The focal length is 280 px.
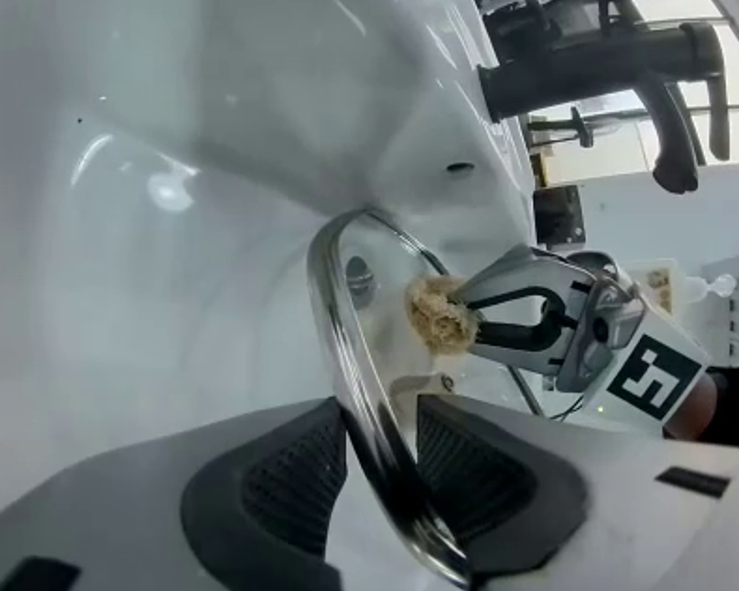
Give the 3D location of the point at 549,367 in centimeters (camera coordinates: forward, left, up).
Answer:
(20.2, -14.1, -6.1)

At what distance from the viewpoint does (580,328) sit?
176 millimetres

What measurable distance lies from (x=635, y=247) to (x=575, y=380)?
3.470 meters

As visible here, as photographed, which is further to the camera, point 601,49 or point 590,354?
point 590,354

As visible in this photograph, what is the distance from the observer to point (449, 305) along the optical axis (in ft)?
0.652

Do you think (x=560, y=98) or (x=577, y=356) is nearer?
(x=560, y=98)

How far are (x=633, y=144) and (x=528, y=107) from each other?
168.39 inches

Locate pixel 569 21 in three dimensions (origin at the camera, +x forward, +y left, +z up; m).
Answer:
(0.720, -0.889, 1.177)

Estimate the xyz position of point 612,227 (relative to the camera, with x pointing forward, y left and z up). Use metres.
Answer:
(2.430, -2.657, 0.665)

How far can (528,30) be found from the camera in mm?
813

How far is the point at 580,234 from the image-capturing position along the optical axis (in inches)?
78.40

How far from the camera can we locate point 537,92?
0.139m

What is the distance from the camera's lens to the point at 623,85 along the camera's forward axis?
11.0 cm

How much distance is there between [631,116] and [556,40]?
3.255 meters

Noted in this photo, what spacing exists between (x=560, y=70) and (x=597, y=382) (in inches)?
8.65

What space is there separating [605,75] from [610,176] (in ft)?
12.070

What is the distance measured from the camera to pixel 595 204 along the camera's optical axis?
251.3 cm

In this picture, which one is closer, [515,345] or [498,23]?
[515,345]

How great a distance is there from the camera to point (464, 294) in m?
0.206

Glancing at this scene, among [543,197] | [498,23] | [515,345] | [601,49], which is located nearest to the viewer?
[601,49]

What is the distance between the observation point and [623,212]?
7.758 feet

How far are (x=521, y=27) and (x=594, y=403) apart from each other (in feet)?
4.868

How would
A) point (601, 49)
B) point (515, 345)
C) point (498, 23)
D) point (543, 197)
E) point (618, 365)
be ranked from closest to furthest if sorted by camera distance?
point (601, 49), point (618, 365), point (515, 345), point (498, 23), point (543, 197)
